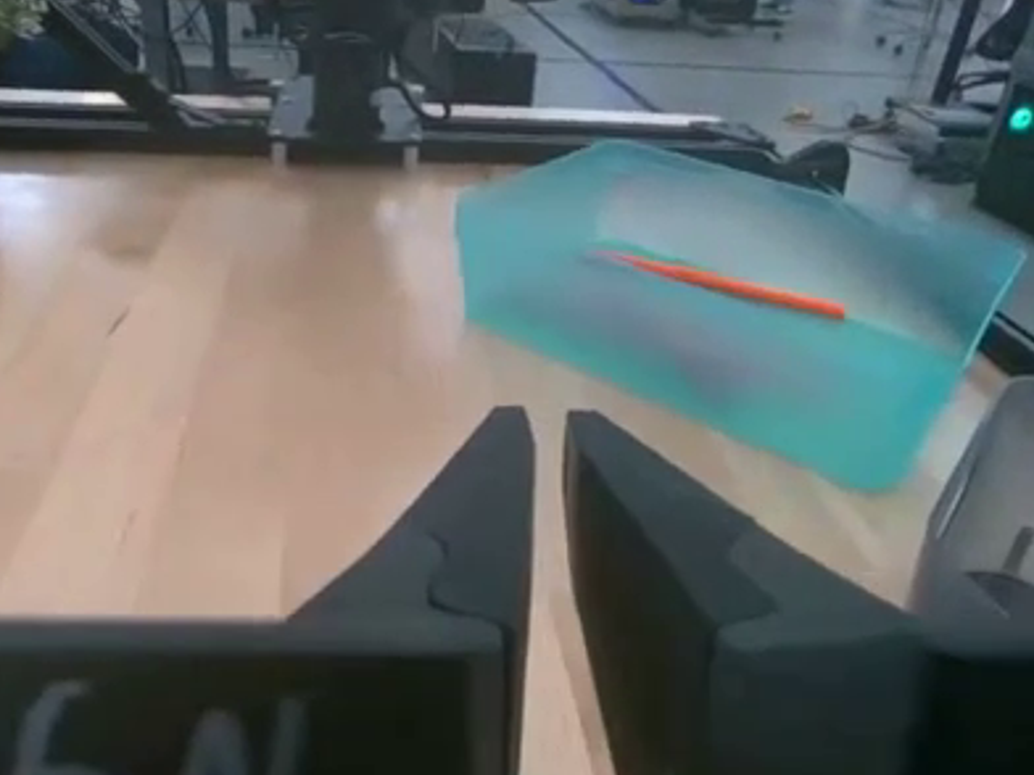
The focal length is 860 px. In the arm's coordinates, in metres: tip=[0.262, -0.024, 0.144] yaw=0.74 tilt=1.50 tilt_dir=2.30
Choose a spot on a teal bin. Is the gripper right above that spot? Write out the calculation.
Teal bin: at (824, 391)
Going straight down, the gripper lands: below the image
Offset right in the image ≈ 0.150 m
Offset up in the image ≈ 0.226 m
Image right, in the arm's axes = (cos(yaw), sin(yaw)) = (cos(0.74), sin(0.74)) = (0.738, 0.674)
Image up, in the arm's axes = (-sin(yaw), cos(yaw)) = (-0.674, 0.738)
Move = offset right · image right + offset up · image up = 0.150 · (0.738, 0.674) + 0.226 · (-0.674, 0.738) = (-0.042, 0.268) m
Target = tip + move = (0.262, -0.024) + (-0.042, 0.268) = (0.220, 0.244) m
Distance to move = √((-0.042)² + 0.268²) = 0.271 m
Lined up (within 0.02 m)? 0.271 ≥ 0.02, so no
